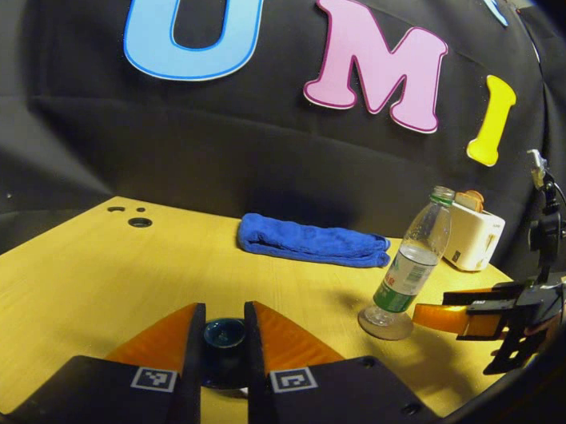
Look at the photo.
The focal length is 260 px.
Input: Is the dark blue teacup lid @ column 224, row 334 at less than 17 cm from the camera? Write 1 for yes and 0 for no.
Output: 1
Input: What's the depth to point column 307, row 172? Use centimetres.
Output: 57.2 cm
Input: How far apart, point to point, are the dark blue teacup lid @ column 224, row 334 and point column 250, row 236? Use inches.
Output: 15.0 in
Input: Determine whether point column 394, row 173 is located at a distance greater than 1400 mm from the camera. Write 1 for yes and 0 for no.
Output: 0
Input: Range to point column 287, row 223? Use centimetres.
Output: 61.4 cm
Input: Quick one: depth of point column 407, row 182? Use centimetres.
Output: 60.2 cm
